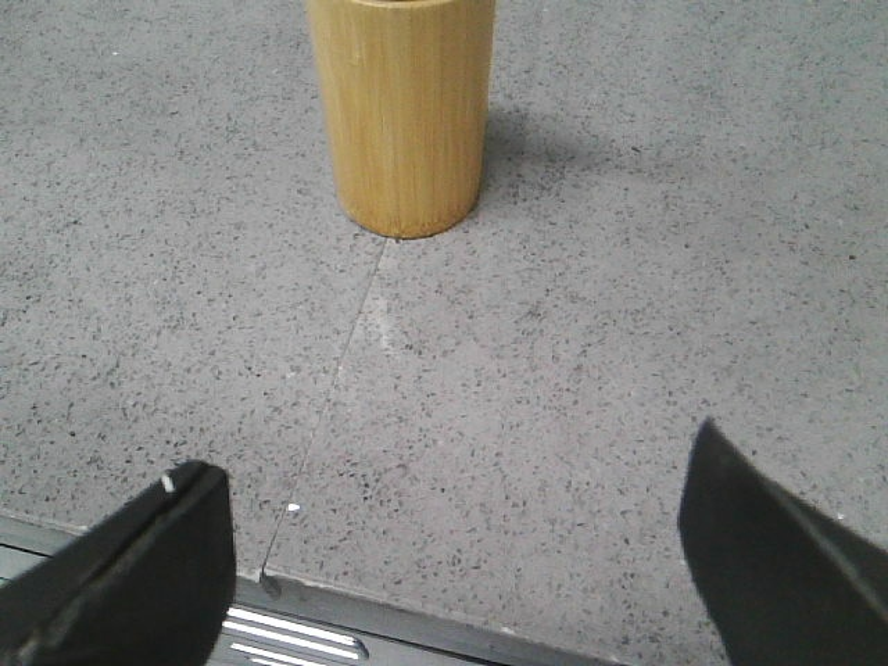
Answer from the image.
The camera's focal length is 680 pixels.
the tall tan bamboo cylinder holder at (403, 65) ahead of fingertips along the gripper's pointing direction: 19.5 cm.
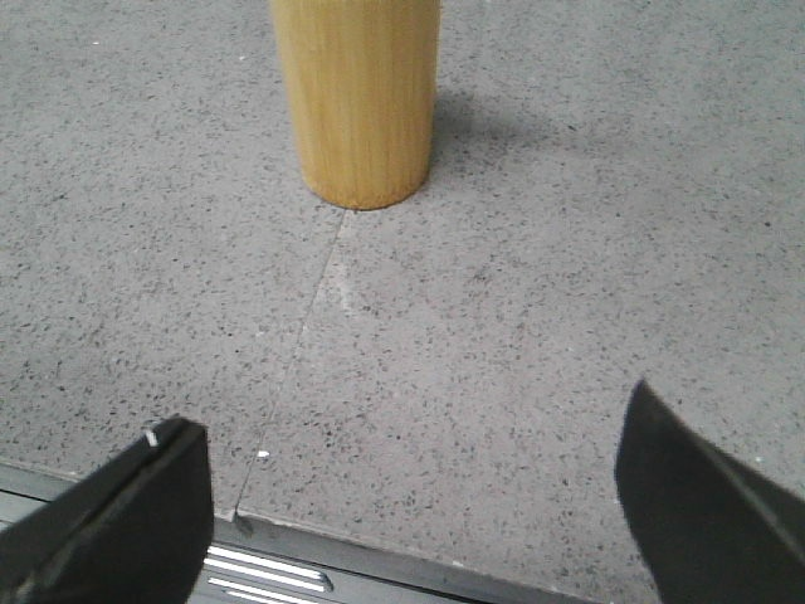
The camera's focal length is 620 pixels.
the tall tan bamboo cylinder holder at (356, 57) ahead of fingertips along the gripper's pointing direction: 19.6 cm.
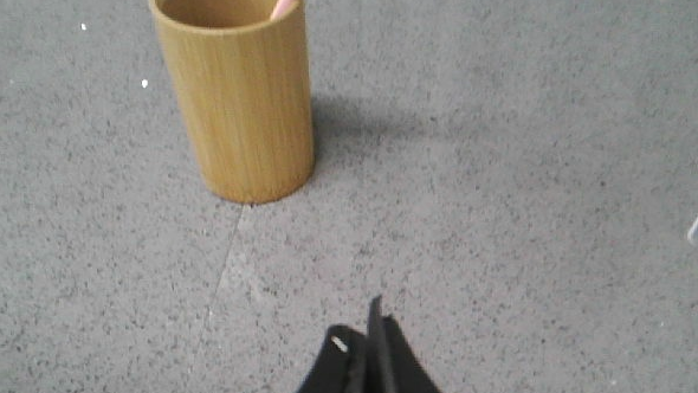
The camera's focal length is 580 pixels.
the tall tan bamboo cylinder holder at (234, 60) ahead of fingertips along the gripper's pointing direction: 20.9 cm.
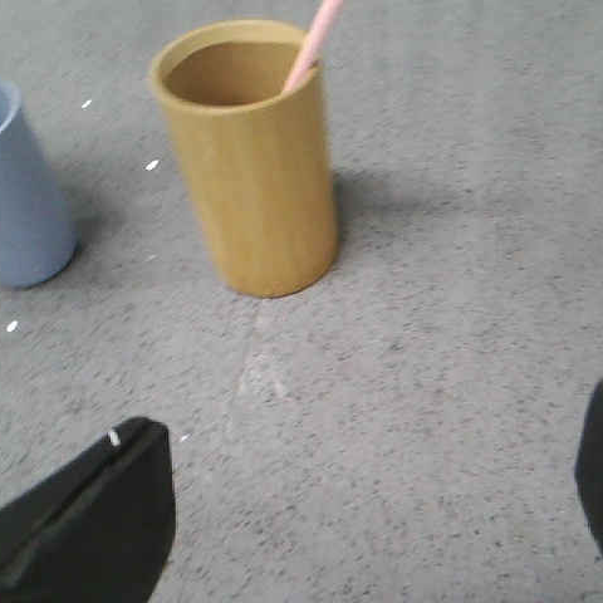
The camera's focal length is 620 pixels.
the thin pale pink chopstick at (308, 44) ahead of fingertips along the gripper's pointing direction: 20.6 cm.
